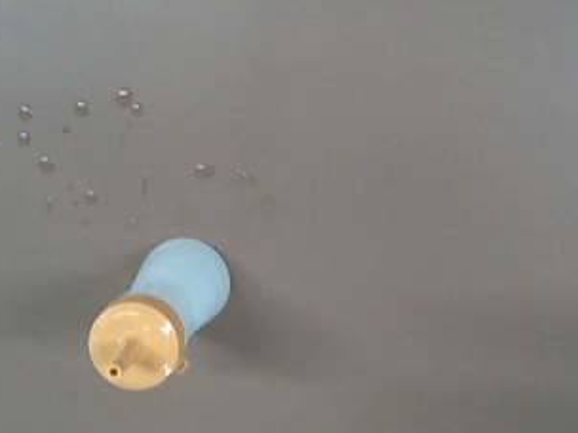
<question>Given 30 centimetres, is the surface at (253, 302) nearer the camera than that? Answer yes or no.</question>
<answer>no</answer>
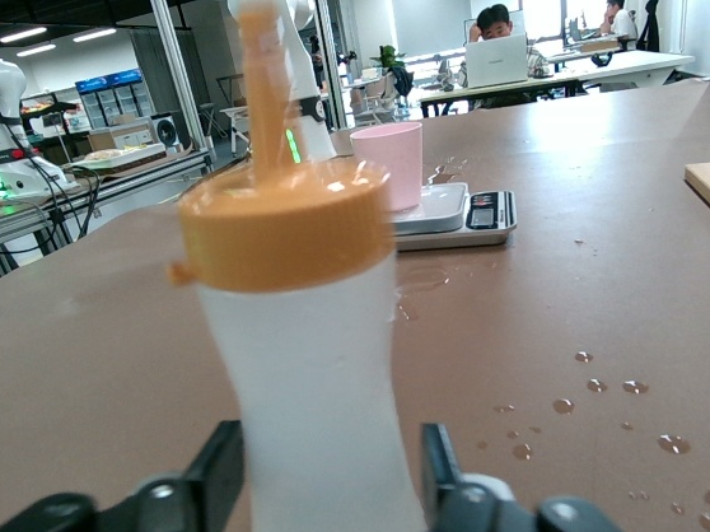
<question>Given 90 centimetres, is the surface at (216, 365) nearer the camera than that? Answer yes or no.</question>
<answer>yes</answer>
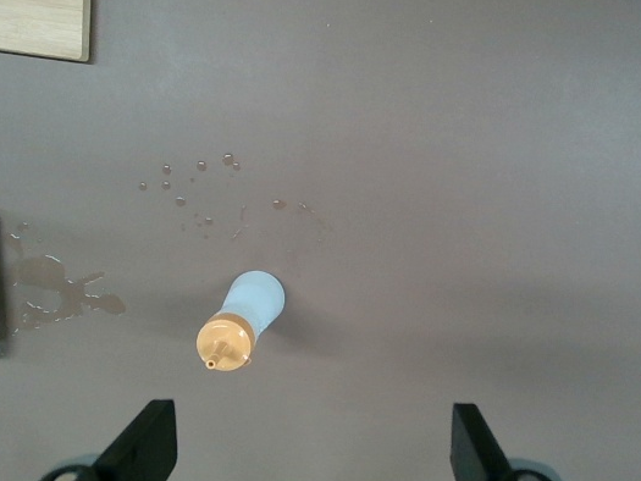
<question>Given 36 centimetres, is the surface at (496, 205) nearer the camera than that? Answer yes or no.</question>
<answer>no</answer>
